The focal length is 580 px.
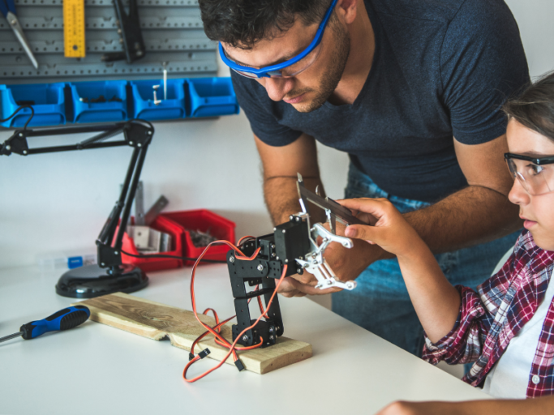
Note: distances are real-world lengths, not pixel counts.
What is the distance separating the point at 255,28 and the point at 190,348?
663 millimetres

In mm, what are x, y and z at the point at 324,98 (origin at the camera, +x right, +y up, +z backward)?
(110, 250, -1323)

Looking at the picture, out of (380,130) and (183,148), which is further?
(183,148)

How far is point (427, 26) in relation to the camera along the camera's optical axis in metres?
1.37

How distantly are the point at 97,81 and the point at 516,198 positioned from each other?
141cm

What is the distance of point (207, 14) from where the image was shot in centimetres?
112

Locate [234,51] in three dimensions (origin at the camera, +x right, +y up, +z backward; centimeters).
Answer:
(-9, 32, -118)

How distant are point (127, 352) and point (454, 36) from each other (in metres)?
1.02

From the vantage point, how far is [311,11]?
1156 mm

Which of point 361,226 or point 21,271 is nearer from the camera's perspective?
point 361,226

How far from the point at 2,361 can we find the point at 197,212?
104 centimetres

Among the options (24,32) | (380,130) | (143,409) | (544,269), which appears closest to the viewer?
(143,409)

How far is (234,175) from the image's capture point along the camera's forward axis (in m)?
2.26

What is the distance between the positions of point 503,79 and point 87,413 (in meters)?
1.11

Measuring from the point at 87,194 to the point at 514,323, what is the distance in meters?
1.50

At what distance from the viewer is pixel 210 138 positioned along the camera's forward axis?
2.20 meters

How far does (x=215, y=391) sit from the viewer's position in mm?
1051

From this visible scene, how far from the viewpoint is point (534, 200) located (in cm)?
106

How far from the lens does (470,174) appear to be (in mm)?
1453

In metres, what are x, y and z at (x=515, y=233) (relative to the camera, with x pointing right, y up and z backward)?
(0.77, -0.08, -1.81)

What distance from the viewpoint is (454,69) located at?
1.34 meters

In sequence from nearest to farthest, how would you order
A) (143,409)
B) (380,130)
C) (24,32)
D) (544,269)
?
(143,409) → (544,269) → (380,130) → (24,32)
